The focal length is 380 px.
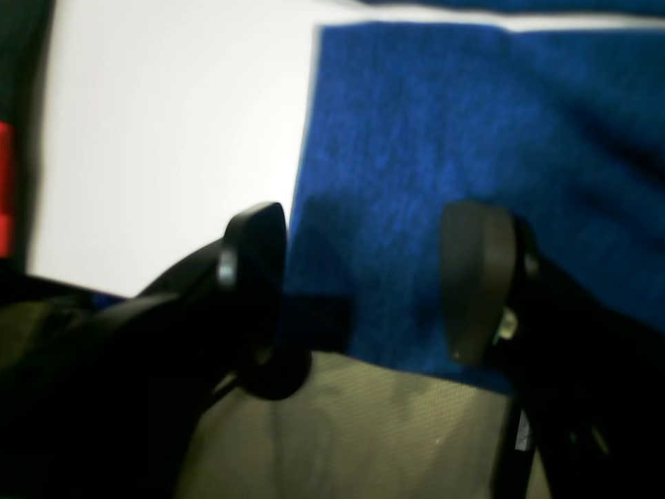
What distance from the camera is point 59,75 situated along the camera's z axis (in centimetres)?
17.5

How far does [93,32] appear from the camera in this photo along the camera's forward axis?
0.554 feet

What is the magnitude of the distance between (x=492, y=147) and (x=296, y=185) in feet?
0.23

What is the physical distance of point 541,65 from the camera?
115mm

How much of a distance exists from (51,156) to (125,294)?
7.0 cm

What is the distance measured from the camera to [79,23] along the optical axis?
17.1 cm

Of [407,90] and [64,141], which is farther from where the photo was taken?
[64,141]

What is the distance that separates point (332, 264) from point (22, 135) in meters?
0.15

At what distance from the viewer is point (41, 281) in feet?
0.59

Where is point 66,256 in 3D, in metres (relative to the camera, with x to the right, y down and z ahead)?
(-0.113, 0.003, 0.175)

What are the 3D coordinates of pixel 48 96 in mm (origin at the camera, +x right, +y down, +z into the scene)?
(-121, -66, 177)

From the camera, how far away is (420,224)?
0.13 metres

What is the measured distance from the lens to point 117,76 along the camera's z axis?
16.5 centimetres

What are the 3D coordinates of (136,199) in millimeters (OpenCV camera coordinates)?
(-78, -20, 162)

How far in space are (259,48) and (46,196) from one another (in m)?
0.12

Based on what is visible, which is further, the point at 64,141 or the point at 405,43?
the point at 64,141

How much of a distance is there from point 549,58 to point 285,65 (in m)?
0.09

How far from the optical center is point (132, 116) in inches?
6.41

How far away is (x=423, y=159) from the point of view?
4.99 inches

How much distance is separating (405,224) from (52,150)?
156 millimetres
